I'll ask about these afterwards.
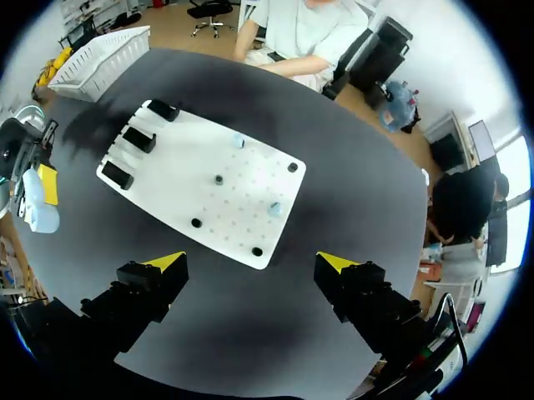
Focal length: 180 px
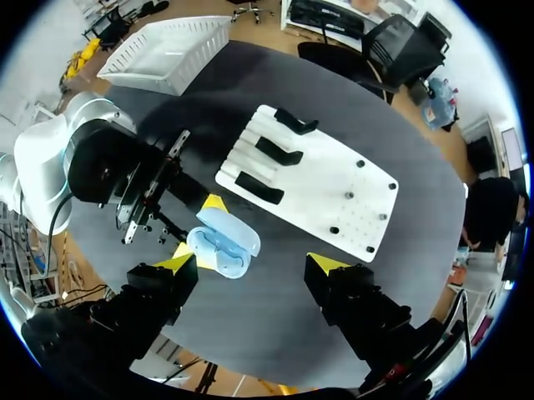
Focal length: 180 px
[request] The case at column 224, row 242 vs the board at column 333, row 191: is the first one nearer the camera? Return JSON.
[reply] {"result": true}
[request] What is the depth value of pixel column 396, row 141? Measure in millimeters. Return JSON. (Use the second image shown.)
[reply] {"result_mm": 274}
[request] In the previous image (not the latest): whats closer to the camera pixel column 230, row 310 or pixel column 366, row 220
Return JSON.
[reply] {"result": "pixel column 230, row 310"}
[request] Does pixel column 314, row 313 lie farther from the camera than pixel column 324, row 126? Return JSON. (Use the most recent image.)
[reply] {"result": false}
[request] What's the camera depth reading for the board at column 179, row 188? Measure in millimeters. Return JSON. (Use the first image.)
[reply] {"result_mm": 214}
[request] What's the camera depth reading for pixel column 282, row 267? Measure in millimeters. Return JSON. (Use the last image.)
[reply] {"result_mm": 253}
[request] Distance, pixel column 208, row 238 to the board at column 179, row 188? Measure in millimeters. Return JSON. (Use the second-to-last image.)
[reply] {"result_mm": 74}
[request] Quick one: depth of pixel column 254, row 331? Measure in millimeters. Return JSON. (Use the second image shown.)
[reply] {"result_mm": 239}
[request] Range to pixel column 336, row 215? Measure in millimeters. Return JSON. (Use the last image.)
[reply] {"result_mm": 254}
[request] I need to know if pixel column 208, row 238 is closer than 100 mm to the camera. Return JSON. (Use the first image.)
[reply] {"result": false}
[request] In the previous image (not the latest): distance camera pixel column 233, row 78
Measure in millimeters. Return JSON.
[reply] {"result_mm": 287}
